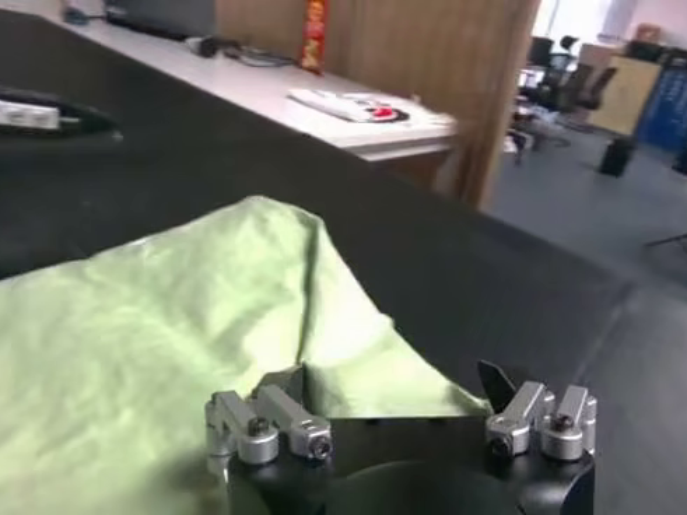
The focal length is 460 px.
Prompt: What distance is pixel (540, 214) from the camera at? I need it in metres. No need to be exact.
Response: 3.1 m.

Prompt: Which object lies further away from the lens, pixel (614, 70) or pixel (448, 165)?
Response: The farther one is pixel (614, 70).

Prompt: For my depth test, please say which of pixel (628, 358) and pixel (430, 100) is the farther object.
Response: My answer is pixel (430, 100).

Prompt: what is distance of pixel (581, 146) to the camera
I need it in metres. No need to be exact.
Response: 5.5 m, roughly.

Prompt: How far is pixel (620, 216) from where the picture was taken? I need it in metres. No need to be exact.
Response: Its depth is about 3.4 m.

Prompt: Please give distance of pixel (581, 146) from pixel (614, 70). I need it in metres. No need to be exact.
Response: Around 1.5 m.

